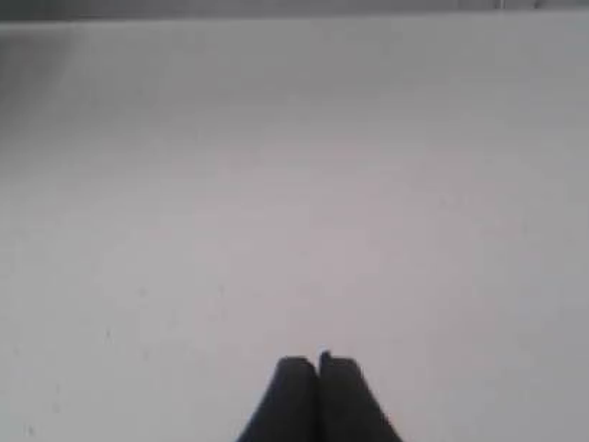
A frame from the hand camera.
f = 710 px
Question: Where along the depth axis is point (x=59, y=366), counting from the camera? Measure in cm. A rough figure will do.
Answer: 34 cm

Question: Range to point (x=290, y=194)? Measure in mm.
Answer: 457 mm

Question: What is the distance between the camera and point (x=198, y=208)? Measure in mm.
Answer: 447 mm

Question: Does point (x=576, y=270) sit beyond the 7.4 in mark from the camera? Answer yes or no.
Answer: Yes

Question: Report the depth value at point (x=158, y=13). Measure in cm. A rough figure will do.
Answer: 114 cm

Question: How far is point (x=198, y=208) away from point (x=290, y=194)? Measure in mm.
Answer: 60 mm

